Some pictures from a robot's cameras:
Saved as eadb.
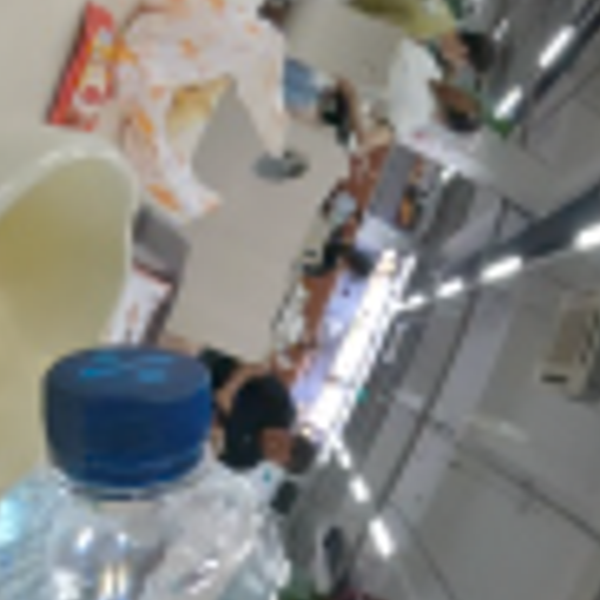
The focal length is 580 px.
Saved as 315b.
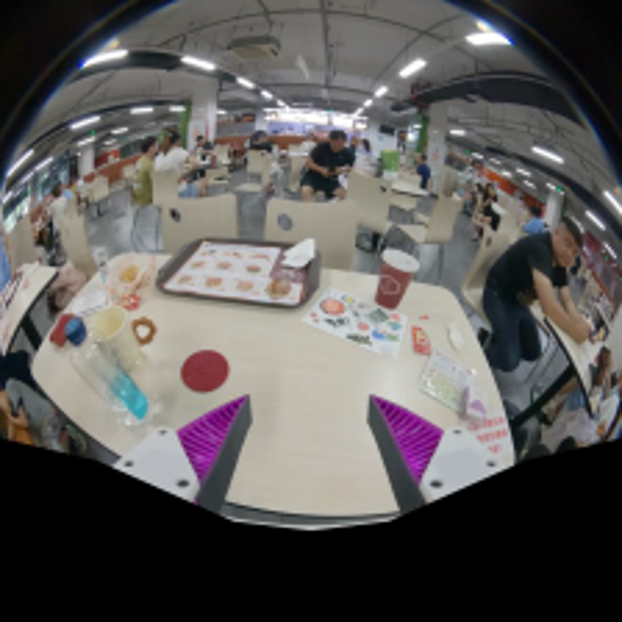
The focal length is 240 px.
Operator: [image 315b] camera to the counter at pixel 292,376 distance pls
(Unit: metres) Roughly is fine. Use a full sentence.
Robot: The z-distance from the camera to the counter at pixel 292,376 is 0.4 m.
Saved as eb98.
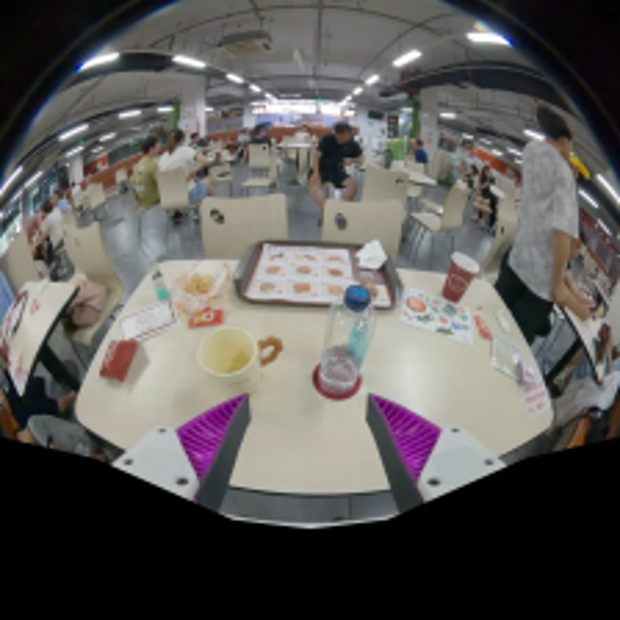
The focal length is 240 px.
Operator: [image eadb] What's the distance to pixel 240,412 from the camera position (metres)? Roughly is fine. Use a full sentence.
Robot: The distance from the camera to pixel 240,412 is 2.7 m.
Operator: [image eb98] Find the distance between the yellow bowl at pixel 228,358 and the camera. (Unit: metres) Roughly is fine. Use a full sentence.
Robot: The yellow bowl at pixel 228,358 has a depth from the camera of 0.4 m.
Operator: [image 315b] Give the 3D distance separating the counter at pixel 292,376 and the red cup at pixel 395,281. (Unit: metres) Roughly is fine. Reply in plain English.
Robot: Straight-line distance, the counter at pixel 292,376 to the red cup at pixel 395,281: 0.3 m.
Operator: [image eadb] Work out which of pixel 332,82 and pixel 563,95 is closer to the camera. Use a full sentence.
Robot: Out of pixel 332,82 and pixel 563,95, closest to the camera is pixel 332,82.
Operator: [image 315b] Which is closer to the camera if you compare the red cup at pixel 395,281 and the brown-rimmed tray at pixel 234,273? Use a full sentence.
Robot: Of the brown-rimmed tray at pixel 234,273 and the red cup at pixel 395,281, the one nearer the lens is the red cup.
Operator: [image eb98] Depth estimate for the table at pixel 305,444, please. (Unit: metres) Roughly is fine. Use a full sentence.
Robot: Looking through the camera, the table at pixel 305,444 is about 0.3 m away.
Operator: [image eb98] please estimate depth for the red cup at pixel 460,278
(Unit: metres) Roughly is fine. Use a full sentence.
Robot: Measured from the camera, the red cup at pixel 460,278 is 0.6 m away.
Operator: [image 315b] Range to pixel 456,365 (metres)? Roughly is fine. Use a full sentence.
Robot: Along the camera's viewing axis, pixel 456,365 is 0.5 m out.
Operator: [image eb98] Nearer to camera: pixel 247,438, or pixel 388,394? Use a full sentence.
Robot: Between pixel 388,394 and pixel 247,438, the nearer to the camera turns out to be pixel 247,438.
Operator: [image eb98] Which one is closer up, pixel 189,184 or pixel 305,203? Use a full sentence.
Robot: Of pixel 189,184 and pixel 305,203, the shallower in depth is pixel 189,184.
